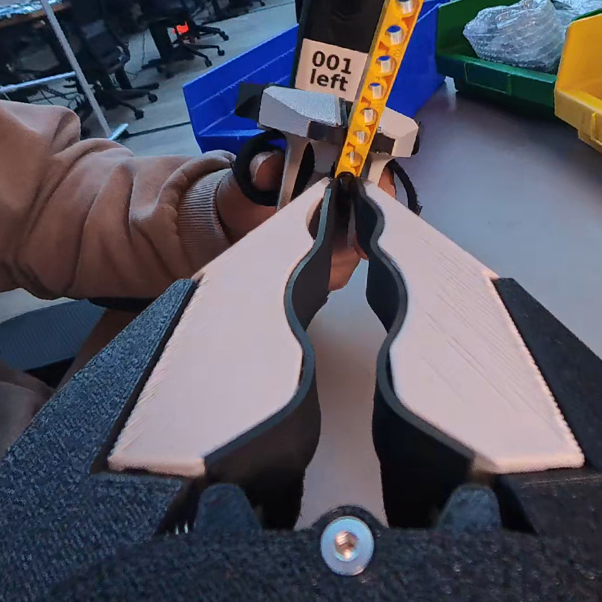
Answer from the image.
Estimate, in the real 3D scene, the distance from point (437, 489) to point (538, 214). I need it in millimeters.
325
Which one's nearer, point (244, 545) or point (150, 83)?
point (244, 545)
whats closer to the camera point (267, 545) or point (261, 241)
point (267, 545)
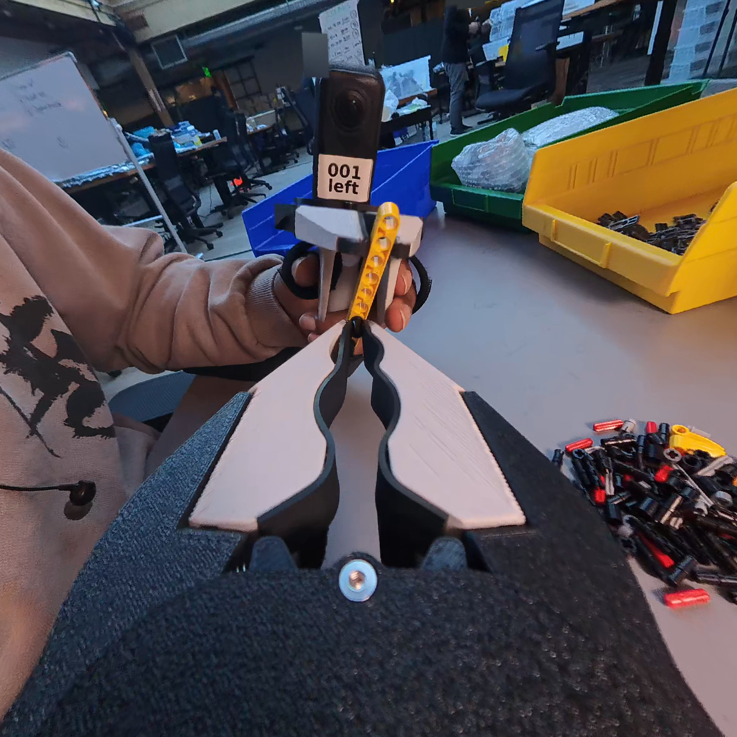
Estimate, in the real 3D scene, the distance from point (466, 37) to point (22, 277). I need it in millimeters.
5139
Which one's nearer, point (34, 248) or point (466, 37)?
point (34, 248)
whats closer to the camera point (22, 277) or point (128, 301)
point (22, 277)
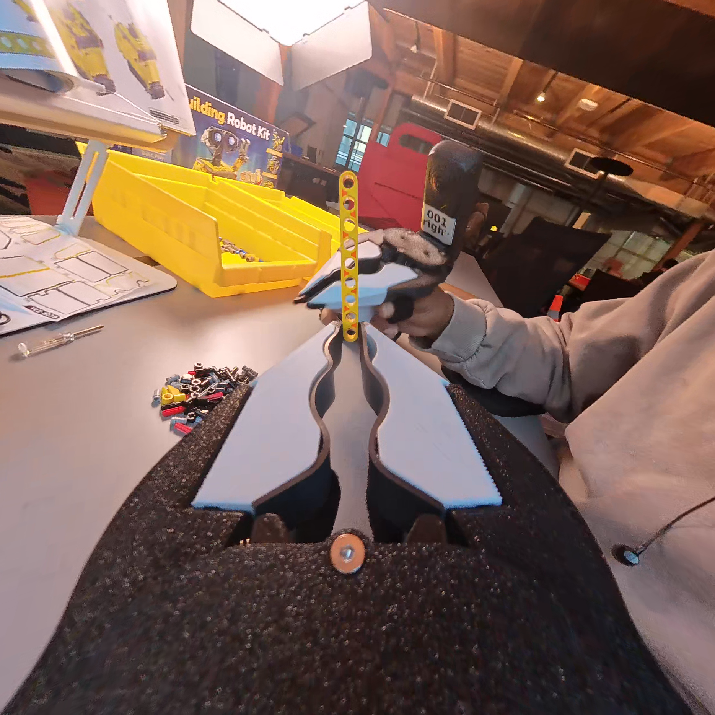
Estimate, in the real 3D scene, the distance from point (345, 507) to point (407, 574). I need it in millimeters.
188
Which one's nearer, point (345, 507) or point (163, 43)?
point (345, 507)
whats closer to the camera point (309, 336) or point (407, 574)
point (407, 574)
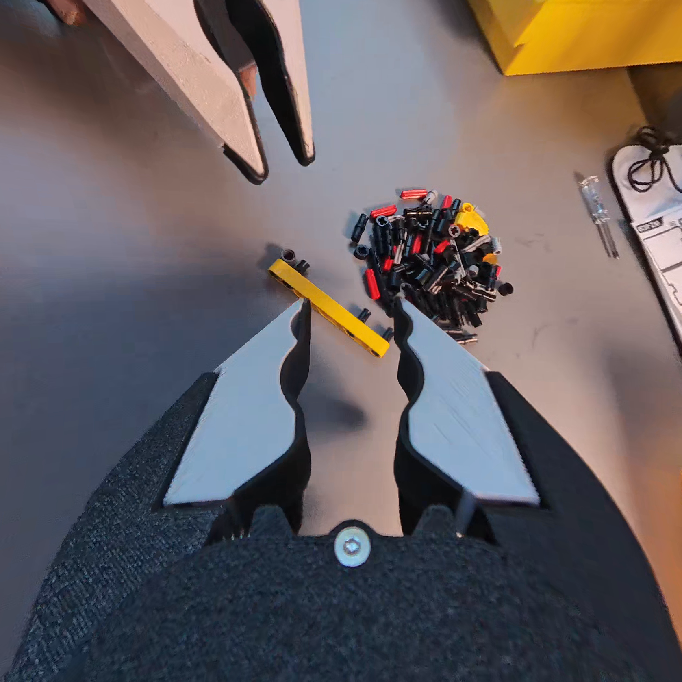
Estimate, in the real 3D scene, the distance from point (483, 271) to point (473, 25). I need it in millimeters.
203
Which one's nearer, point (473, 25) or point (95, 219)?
point (95, 219)
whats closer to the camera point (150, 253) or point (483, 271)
point (150, 253)
